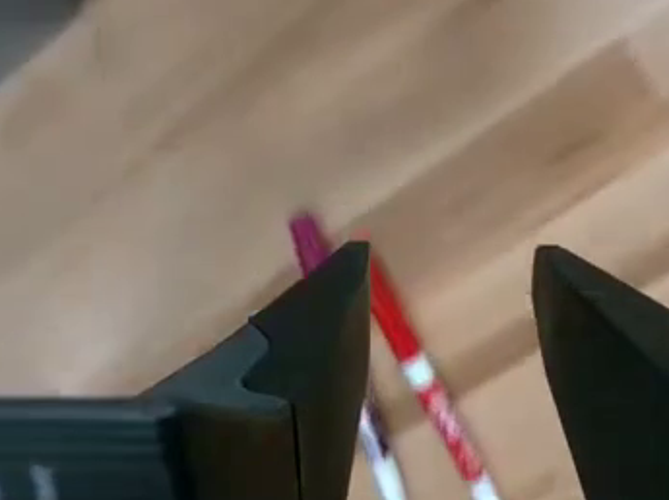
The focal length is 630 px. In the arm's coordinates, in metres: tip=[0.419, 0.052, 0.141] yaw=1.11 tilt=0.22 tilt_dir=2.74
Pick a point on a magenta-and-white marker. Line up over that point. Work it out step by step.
Magenta-and-white marker: pixel (382, 460)
Where the gripper would land: (438, 173)
Offset right in the image: about -0.022 m
Offset up in the image: about -0.124 m
Image right, in the arm's axes = (cos(yaw), sin(yaw)) = (cos(1.11), sin(1.11)) = (0.445, 0.896)
Image up, in the arm's axes = (-sin(yaw), cos(yaw)) = (-0.896, 0.445)
Move = offset right * image right + offset up * image up = -0.022 * (0.445, 0.896) + (-0.124) * (-0.896, 0.445) = (0.101, -0.075) m
Target = tip + move = (0.419, 0.052) + (0.101, -0.075) = (0.520, -0.023) m
Distance to move = sqrt(0.101^2 + (-0.075)^2) = 0.126 m
Lined up before moving (within 0.02 m)? 0.126 >= 0.02, so no
